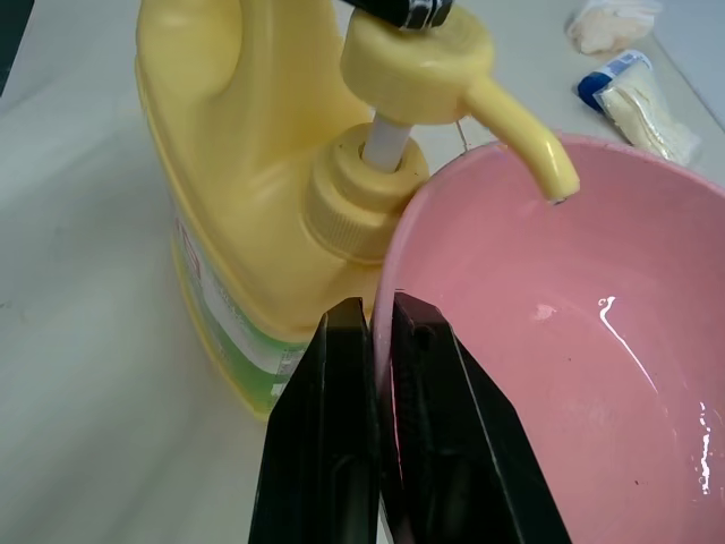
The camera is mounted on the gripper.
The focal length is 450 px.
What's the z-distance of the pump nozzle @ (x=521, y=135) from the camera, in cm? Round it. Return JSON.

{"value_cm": 8}

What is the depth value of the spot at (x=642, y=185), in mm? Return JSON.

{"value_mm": 122}

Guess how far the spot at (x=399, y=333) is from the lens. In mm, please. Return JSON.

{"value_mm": 80}

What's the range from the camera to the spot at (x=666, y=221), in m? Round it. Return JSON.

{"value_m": 0.13}

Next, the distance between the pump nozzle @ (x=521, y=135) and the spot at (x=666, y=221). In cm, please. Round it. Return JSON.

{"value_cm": 8}

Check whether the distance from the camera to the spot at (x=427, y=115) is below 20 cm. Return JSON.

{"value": true}

